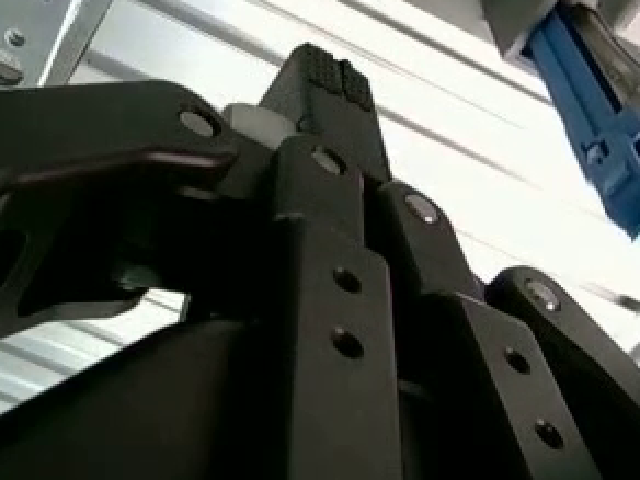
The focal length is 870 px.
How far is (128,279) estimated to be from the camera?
0.356ft

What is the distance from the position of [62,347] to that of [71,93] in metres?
0.41

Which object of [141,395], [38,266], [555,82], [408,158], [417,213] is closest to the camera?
[141,395]

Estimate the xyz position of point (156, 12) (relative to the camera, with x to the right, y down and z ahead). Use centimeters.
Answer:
(-7.1, -10.0, 36.8)

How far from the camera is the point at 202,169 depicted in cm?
10.9

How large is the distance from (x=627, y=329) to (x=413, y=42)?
0.684ft

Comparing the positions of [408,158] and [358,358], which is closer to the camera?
[358,358]

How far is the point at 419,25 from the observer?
0.37 m

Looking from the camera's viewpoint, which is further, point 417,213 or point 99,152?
point 417,213

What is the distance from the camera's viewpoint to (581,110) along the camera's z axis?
0.914ft

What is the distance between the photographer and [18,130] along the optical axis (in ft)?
0.30

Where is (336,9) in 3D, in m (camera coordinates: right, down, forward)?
(0.007, -0.099, 0.368)

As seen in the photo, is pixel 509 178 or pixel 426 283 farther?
pixel 509 178

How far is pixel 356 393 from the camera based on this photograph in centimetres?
8.0

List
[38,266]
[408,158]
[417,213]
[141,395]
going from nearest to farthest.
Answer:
[141,395] → [38,266] → [417,213] → [408,158]

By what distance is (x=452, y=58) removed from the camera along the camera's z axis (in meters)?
0.38

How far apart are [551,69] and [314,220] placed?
0.734 ft

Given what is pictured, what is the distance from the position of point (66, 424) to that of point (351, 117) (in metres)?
0.09

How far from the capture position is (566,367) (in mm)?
115

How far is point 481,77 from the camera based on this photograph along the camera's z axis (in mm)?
389

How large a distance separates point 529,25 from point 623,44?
0.119 feet

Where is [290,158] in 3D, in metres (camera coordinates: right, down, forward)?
(-0.004, -0.011, 0.119)

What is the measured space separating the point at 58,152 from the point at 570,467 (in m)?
0.06
